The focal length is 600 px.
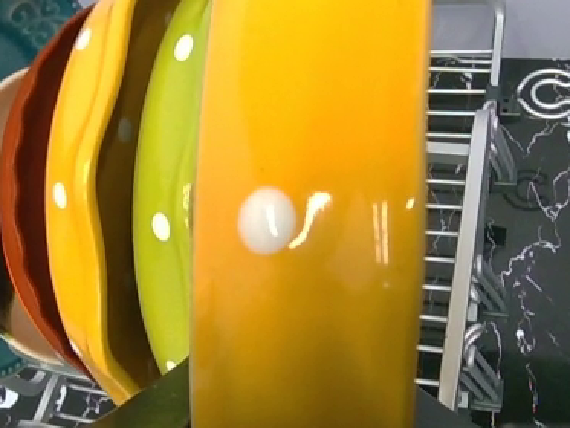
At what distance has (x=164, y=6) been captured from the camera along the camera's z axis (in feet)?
0.556

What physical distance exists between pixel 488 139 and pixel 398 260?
8.25 inches

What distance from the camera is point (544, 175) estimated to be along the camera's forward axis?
0.516 meters

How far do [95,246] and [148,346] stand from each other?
1.49 inches

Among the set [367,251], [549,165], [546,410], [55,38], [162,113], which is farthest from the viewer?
[549,165]

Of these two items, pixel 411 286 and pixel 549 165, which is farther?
pixel 549 165

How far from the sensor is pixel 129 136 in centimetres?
15.8

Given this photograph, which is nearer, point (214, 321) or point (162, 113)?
point (214, 321)

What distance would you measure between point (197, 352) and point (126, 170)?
9.2cm

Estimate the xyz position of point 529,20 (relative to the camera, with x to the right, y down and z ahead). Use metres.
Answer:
(0.222, -0.175, 0.550)

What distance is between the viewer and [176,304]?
15.1cm

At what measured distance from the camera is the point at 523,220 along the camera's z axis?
49.9cm

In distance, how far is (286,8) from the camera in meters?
0.075

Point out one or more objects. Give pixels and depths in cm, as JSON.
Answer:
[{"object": "orange plate", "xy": [307, 153], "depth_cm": 7.3}]

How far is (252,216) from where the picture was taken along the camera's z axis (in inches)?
2.88

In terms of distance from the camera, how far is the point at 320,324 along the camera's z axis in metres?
0.072

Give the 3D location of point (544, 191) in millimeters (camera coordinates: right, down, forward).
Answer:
(221, -18, 508)

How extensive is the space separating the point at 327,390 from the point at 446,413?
2.6 centimetres
